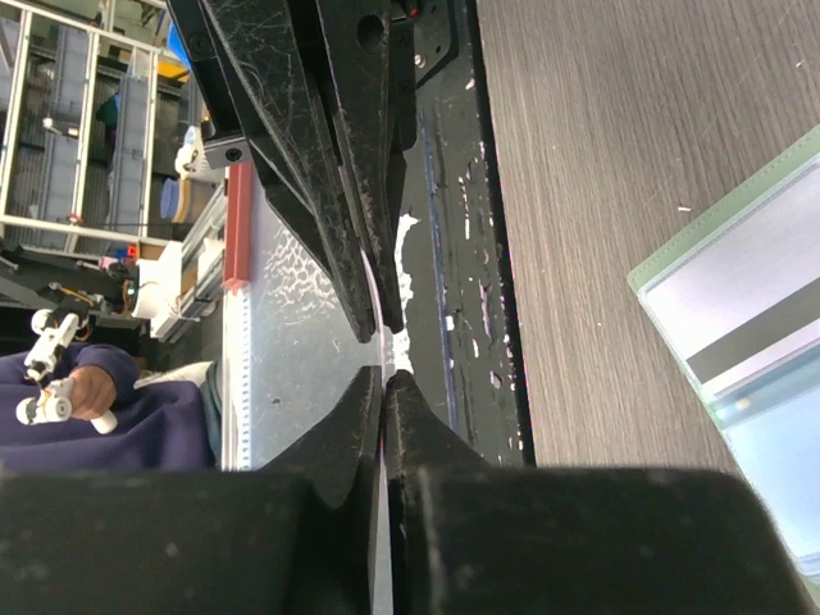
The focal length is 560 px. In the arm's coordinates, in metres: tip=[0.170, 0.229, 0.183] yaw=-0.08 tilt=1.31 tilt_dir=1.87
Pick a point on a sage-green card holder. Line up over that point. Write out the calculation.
Sage-green card holder: pixel (789, 291)
Spot straight below the gripper: (701, 406)
Error right in the picture ≈ 0.047 m
Error up in the picture ≈ 0.041 m
Picture right, in the arm's axes = (cos(yaw), sin(yaw)) = (cos(-0.08), sin(-0.08)) = (0.997, -0.080)
Picture up, in the arm's axes = (-sin(yaw), cos(yaw)) = (0.080, 0.997)
Move = error right × picture right + error up × picture up = 0.047 × (0.997, -0.080) + 0.041 × (0.080, 0.997) = (0.050, 0.037) m
New position = tip + move = (0.170, 0.229) + (0.050, 0.037) = (0.220, 0.266) m
Distance to move = √(0.050² + 0.037²) = 0.062 m
Lined up before the move (within 0.02 m)? 0.062 ≥ 0.02, so no
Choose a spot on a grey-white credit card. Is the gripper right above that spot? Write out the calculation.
Grey-white credit card: pixel (816, 256)
Spot straight below the gripper: (701, 406)
Error right in the picture ≈ 0.058 m
Error up in the picture ≈ 0.052 m
Picture right, in the arm's axes = (cos(yaw), sin(yaw)) = (cos(-0.08), sin(-0.08)) = (0.997, -0.080)
Picture up, in the arm's axes = (-sin(yaw), cos(yaw)) = (0.080, 0.997)
Move = error right × picture right + error up × picture up = 0.058 × (0.997, -0.080) + 0.052 × (0.080, 0.997) = (0.062, 0.047) m
New position = tip + move = (0.170, 0.229) + (0.062, 0.047) = (0.232, 0.276) m
Distance to move = √(0.062² + 0.047²) = 0.078 m
Lined up (within 0.02 m)? 0.078 ≥ 0.02, so no
